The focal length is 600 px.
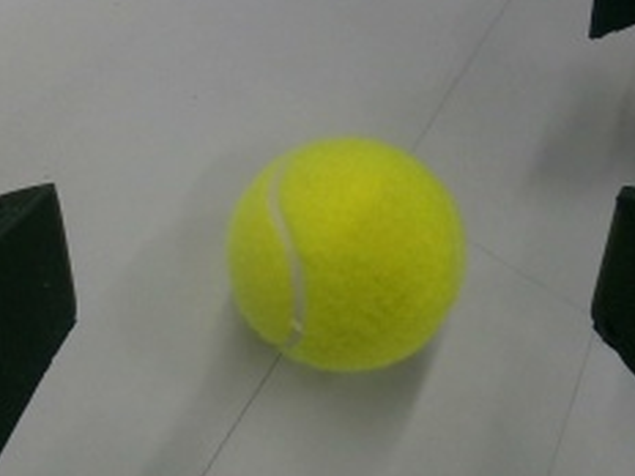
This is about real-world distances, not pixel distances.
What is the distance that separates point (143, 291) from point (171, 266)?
12mm

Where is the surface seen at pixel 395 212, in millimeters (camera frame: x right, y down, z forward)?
(19, -6, 145)

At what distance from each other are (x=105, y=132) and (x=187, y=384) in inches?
3.89

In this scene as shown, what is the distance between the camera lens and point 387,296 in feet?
0.468

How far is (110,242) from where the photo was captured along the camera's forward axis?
19.2cm

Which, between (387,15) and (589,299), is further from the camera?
(387,15)

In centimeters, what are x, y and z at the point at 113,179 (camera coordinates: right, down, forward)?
(-7.1, -2.0, 20.5)

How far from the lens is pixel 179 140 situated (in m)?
0.221

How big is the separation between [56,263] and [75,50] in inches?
6.68

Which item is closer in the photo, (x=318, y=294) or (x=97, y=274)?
(x=318, y=294)

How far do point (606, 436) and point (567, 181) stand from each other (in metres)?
0.109

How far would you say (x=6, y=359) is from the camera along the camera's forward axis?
7.6 cm

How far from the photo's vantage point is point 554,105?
0.282 meters

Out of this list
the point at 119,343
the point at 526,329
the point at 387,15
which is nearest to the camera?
the point at 119,343

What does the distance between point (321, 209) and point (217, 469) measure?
0.081 meters

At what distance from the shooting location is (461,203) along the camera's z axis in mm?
238

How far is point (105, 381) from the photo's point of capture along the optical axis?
6.65 inches

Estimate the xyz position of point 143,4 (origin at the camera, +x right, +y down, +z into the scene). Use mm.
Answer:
(-74, -99, 253)

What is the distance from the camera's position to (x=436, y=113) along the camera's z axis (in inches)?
10.30

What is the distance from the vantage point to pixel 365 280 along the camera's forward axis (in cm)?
14.1

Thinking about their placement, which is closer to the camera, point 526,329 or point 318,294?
point 318,294

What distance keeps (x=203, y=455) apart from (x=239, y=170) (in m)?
0.103

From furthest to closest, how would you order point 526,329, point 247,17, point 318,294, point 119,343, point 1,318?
point 247,17 > point 526,329 > point 119,343 > point 318,294 > point 1,318
